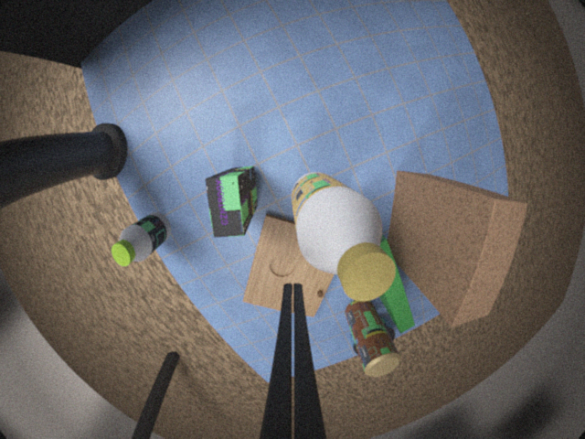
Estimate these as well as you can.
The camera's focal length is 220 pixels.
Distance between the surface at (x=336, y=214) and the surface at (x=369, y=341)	222 millimetres
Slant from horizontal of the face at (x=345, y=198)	63°
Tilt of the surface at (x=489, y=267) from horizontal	0°
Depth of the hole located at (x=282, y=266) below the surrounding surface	4 millimetres
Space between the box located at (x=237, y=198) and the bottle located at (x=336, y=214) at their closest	46 millimetres
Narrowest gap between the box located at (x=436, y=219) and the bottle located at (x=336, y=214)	83 millimetres
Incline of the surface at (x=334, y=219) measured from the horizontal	63°
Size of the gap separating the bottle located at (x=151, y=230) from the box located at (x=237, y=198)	110 millimetres
